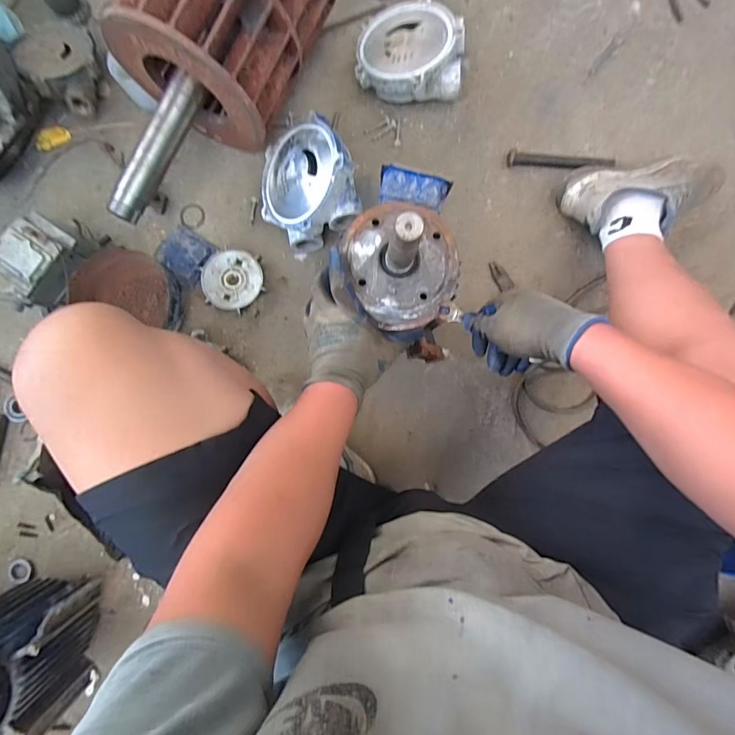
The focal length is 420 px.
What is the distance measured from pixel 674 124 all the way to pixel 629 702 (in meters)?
1.100

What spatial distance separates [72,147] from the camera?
35.05 inches

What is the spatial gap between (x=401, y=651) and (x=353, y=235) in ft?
1.390

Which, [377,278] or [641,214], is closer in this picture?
[377,278]

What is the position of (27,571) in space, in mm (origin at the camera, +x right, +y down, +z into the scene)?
(-702, 419, 868)

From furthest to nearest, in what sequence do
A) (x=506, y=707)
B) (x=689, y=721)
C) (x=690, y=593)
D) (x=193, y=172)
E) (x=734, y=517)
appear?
1. (x=193, y=172)
2. (x=690, y=593)
3. (x=734, y=517)
4. (x=506, y=707)
5. (x=689, y=721)

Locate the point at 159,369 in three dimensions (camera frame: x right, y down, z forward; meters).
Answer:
(-0.185, 0.001, 0.374)

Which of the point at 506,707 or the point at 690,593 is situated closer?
the point at 506,707

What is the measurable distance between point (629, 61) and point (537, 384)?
0.728m

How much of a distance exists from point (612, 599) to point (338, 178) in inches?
27.91

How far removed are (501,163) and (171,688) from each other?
987 millimetres

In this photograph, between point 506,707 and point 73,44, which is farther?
point 73,44

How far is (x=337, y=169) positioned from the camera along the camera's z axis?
28.84 inches

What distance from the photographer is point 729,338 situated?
535mm

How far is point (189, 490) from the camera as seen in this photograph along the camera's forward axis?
375 millimetres

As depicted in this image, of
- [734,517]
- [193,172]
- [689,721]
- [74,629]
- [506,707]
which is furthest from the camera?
[193,172]

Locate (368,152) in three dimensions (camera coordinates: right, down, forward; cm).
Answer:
(0.0, -45.5, 89.0)

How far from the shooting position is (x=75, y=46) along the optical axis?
83.1 centimetres

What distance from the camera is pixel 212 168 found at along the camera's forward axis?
894 mm

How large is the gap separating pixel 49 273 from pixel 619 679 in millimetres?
957

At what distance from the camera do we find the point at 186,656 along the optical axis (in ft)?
0.773

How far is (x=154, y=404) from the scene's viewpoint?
0.364 metres

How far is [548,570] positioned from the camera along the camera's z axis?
1.384 feet
